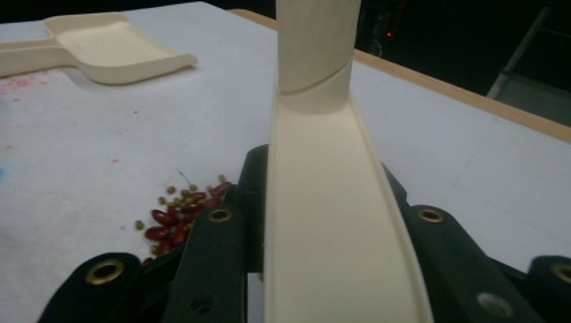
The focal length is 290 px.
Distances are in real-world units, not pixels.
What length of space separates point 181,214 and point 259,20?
0.482 meters

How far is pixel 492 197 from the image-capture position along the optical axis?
0.209 meters

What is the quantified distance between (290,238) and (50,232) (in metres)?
0.149

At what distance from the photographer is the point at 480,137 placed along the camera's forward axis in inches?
10.62

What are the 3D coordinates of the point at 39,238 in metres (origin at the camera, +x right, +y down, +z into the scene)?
(-0.125, 0.040, 0.148)

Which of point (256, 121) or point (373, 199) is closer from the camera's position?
point (373, 199)

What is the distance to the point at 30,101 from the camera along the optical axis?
24.0 centimetres

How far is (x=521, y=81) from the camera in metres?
1.272

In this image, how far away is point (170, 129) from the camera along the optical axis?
23.0 cm

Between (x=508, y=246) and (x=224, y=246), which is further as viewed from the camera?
(x=508, y=246)

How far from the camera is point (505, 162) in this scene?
0.245 metres

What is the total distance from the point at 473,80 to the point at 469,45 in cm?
17.1

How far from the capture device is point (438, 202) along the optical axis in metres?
0.199

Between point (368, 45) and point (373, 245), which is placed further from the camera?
point (368, 45)

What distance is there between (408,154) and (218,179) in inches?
6.01

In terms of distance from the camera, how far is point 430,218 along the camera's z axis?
7.4 cm

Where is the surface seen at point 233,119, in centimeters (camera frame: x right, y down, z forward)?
(-4.4, -3.6, 25.2)

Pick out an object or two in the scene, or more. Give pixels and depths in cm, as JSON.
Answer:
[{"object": "brush", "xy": [322, 228], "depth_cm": 7.1}, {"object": "dustpan", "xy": [115, 43], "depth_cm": 34.7}, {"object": "beans", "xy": [178, 216], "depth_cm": 16.5}]
